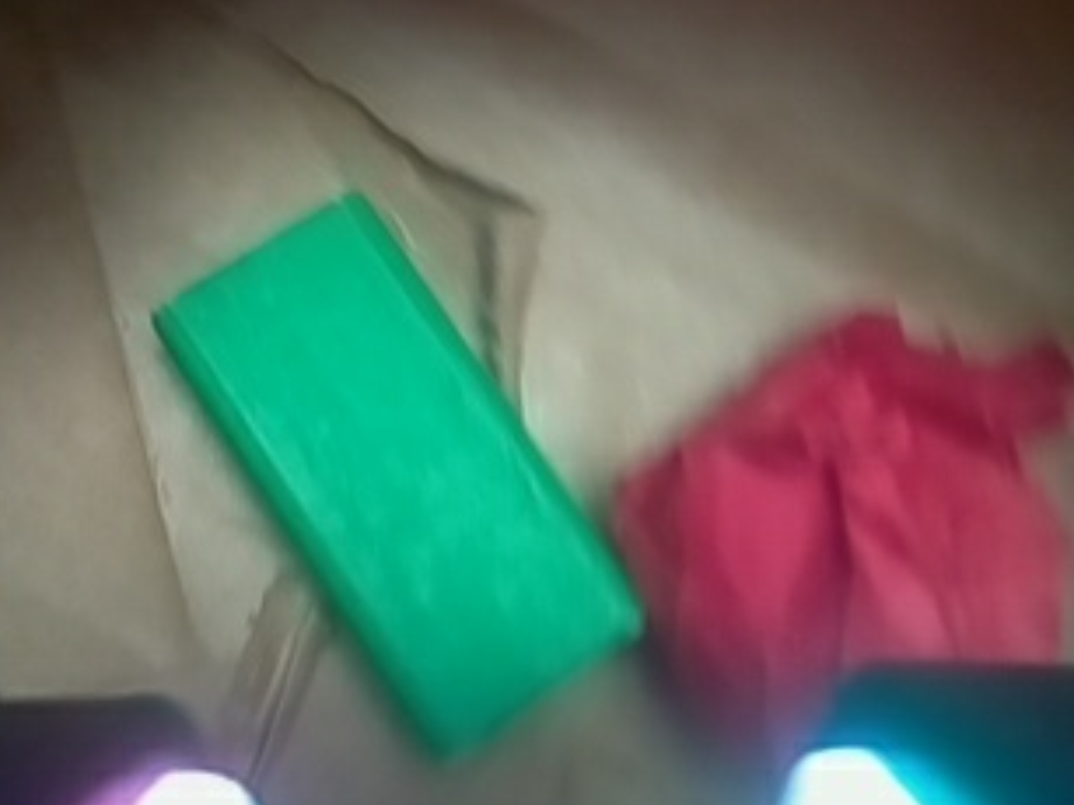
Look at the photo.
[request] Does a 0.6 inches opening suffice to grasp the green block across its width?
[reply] no
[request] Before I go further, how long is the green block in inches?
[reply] approximately 2.5 inches
